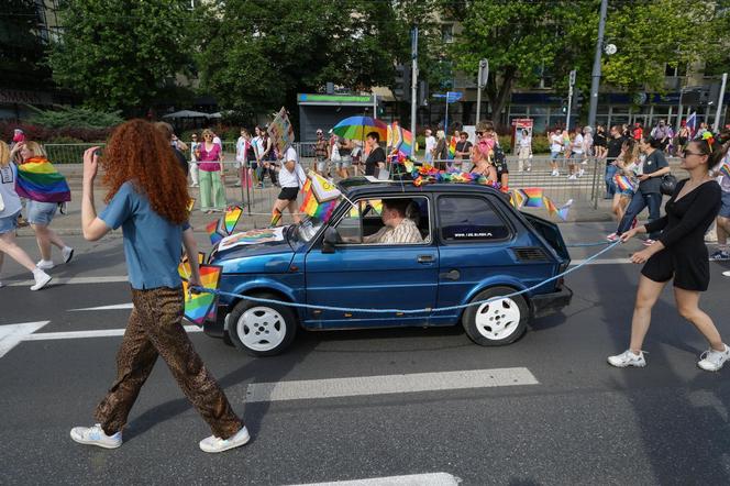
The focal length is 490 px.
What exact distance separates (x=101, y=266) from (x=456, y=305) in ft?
18.3

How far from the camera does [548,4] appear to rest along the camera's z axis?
28.9 meters

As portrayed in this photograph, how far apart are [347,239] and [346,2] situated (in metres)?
29.0

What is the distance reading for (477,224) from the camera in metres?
4.50

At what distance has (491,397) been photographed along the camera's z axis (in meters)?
3.68

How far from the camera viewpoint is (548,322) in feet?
17.0

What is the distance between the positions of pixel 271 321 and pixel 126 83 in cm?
3203

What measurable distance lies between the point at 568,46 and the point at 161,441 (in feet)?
113

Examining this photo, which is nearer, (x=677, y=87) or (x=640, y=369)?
(x=640, y=369)

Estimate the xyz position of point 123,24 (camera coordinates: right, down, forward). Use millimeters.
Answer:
(-14239, -12877, 29094)

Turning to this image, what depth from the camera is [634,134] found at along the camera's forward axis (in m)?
22.2

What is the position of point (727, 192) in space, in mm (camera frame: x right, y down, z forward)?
(5312, -734, 7230)

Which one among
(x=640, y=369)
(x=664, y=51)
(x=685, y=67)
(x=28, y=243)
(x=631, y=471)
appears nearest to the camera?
(x=631, y=471)

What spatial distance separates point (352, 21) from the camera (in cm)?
3125

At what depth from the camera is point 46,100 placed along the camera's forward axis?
1475 inches

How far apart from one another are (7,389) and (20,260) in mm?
2973

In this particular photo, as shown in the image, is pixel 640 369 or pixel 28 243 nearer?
pixel 640 369

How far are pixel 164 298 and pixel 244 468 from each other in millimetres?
1105

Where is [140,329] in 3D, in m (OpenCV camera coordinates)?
(-1.33, 0.51, 2.91)

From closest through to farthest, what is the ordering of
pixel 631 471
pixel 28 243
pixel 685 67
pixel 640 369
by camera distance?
1. pixel 631 471
2. pixel 640 369
3. pixel 28 243
4. pixel 685 67

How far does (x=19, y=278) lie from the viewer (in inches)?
265

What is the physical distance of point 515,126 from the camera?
25.0 m

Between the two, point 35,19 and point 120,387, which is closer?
point 120,387
